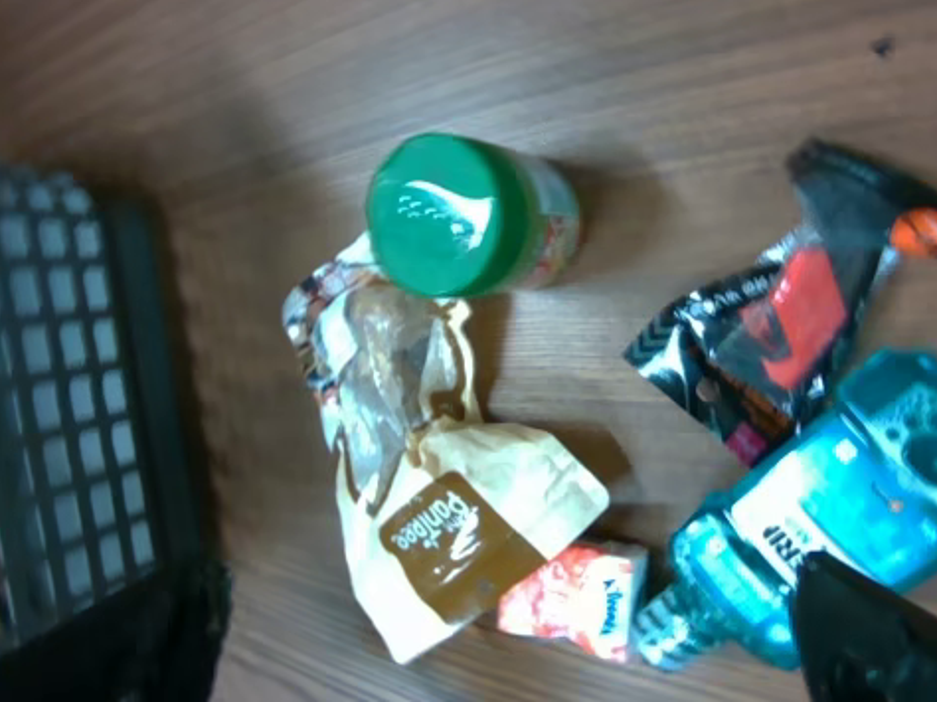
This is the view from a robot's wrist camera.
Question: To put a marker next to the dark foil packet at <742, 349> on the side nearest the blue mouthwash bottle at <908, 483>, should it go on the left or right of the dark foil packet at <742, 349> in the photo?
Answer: right

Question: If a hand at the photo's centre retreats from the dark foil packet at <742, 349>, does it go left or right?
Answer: left

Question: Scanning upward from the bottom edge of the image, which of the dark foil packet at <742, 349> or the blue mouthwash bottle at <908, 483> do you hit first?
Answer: the blue mouthwash bottle

